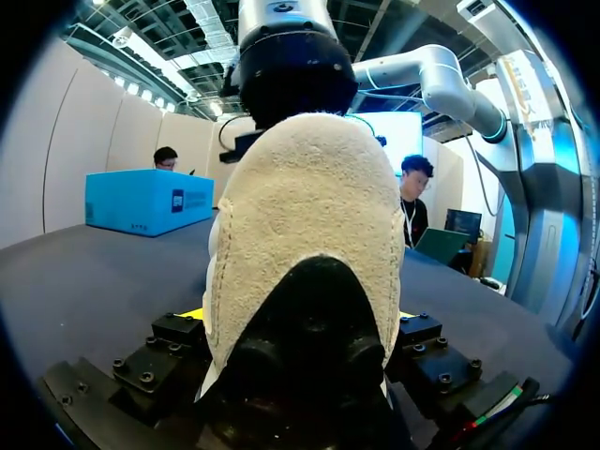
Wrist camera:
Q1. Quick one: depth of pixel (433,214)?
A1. about 209.6 centimetres

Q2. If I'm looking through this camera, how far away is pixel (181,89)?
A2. about 366.3 centimetres

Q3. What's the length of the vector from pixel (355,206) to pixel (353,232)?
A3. about 0.9 centimetres

